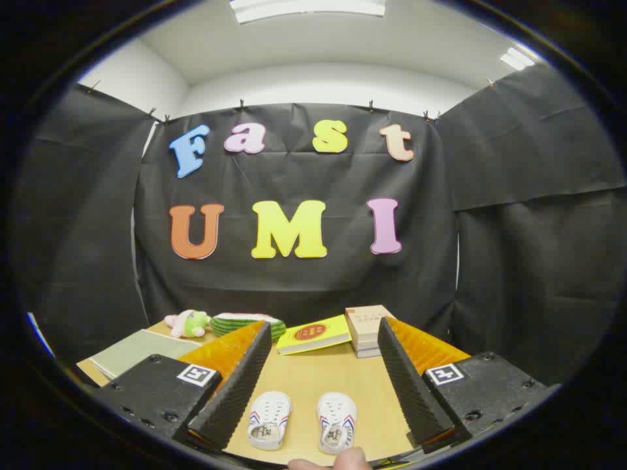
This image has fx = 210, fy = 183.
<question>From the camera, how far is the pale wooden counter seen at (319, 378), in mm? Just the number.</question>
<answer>485</answer>
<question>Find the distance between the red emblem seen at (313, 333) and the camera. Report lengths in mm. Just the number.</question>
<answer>684</answer>
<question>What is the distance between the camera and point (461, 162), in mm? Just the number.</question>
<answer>840</answer>
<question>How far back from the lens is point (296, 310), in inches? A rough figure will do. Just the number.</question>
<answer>36</answer>
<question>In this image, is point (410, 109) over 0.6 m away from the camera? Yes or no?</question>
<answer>yes</answer>
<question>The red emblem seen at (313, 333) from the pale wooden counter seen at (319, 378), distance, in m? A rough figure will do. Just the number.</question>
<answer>0.22</answer>
